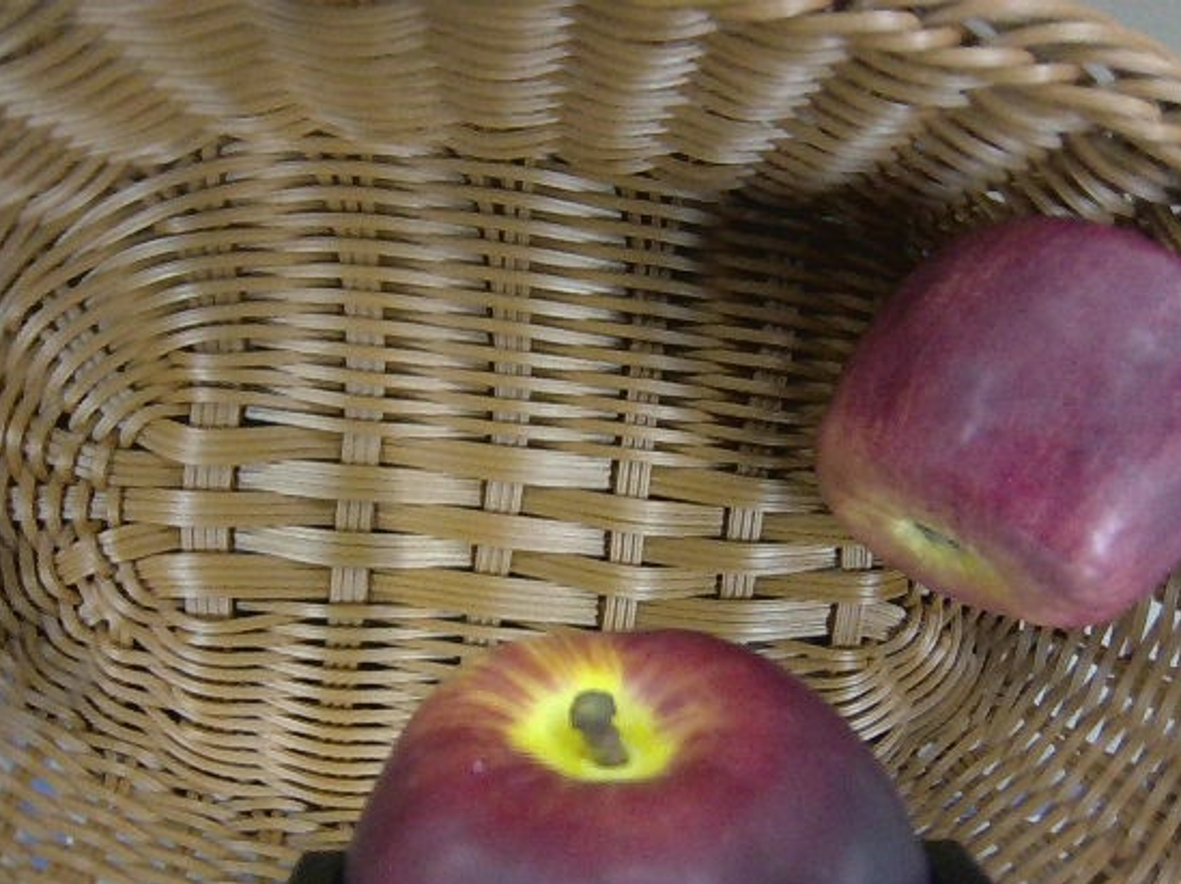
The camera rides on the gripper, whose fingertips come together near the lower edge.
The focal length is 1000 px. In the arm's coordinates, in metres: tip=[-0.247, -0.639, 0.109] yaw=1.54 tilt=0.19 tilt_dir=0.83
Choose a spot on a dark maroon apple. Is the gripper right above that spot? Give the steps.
Dark maroon apple: pixel (633, 850)
Where the gripper would land: (546, 664)
Offset right in the picture ≈ -0.006 m (as if seen from straight overhead; perspective puts the point's pixel right of the landing spot)
Offset up in the picture ≈ 0.025 m (as if seen from straight overhead; perspective puts the point's pixel below the landing spot)
Picture right, in the arm's axes = (cos(yaw), sin(yaw)) = (cos(1.54), sin(1.54)) = (0.031, 1.000)
Picture up, in the arm's axes = (-sin(yaw), cos(yaw)) = (-1.000, 0.031)
Move = offset right × picture right + offset up × picture up = -0.006 × (0.031, 1.000) + 0.025 × (-1.000, 0.031) = (-0.025, -0.005) m
Goal = tip + move = (-0.247, -0.639) + (-0.025, -0.005) = (-0.272, -0.644) m
Length of the move = √((-0.025)² + (-0.005)²) = 0.025 m
Lined up (within 0.02 m)? 0.025 ≥ 0.02, so no
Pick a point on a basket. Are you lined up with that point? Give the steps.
Basket: pixel (291, 495)
Where the gripper would land: (546, 664)
Offset right in the picture ≈ -0.059 m
Offset up in the picture ≈ 0.047 m
Picture right, in the arm's axes = (cos(yaw), sin(yaw)) = (cos(1.54), sin(1.54)) = (0.031, 1.000)
Picture up, in the arm's axes = (-sin(yaw), cos(yaw)) = (-1.000, 0.031)
Move = offset right × picture right + offset up × picture up = -0.059 × (0.031, 1.000) + 0.047 × (-1.000, 0.031) = (-0.049, -0.058) m
Goal = tip + move = (-0.247, -0.639) + (-0.049, -0.058) = (-0.296, -0.697) m
Length of the move = √((-0.049)² + (-0.058)²) = 0.076 m
Lined up (within 0.02 m)? 0.076 ≥ 0.02, so no
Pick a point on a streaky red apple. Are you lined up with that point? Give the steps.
Streaky red apple: pixel (1040, 420)
Where the gripper would land: (546, 664)
Offset right in the picture ≈ 0.084 m
Offset up in the picture ≈ 0.068 m
Picture right, in the arm's axes = (cos(yaw), sin(yaw)) = (cos(1.54), sin(1.54)) = (0.031, 1.000)
Picture up, in the arm's axes = (-sin(yaw), cos(yaw)) = (-1.000, 0.031)
Move = offset right × picture right + offset up × picture up = 0.084 × (0.031, 1.000) + 0.068 × (-1.000, 0.031) = (-0.065, 0.086) m
Goal = tip + move = (-0.247, -0.639) + (-0.065, 0.086) = (-0.312, -0.553) m
Length of the move = √((-0.065)² + 0.086²) = 0.108 m
Lined up (within 0.02 m)? 0.108 ≥ 0.02, so no
